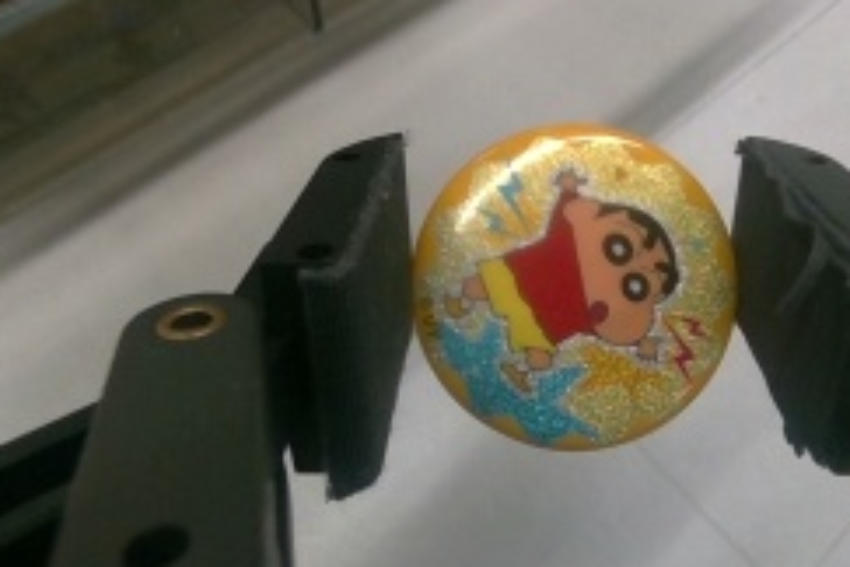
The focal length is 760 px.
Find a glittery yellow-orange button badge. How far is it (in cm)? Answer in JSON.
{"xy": [575, 278], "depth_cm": 9.2}
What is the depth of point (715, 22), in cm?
21.7
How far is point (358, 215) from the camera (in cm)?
8.6
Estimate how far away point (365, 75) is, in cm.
19.9
